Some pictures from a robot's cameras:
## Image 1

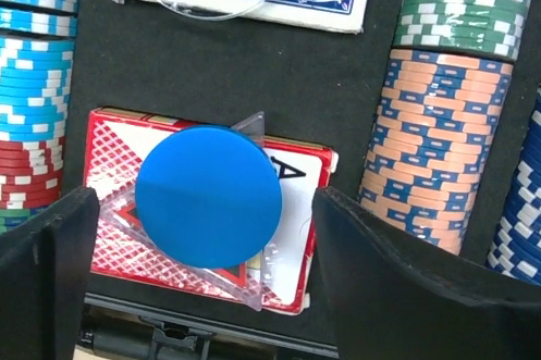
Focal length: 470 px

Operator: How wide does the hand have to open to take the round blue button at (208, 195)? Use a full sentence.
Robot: The real width of the round blue button at (208, 195) is roughly 5.0 centimeters.
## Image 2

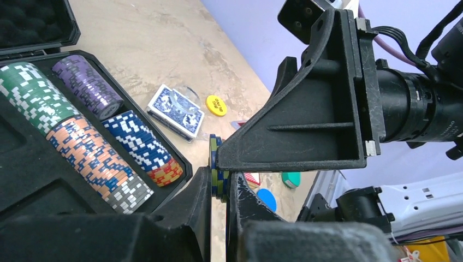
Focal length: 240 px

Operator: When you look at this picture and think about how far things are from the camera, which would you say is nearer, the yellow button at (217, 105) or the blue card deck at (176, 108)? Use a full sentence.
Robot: From the camera's viewpoint, the closer of the yellow button at (217, 105) and the blue card deck at (176, 108) is the blue card deck.
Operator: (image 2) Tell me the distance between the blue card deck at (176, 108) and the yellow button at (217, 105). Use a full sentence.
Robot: The 3D distance between the blue card deck at (176, 108) and the yellow button at (217, 105) comes to 12.0 centimeters.
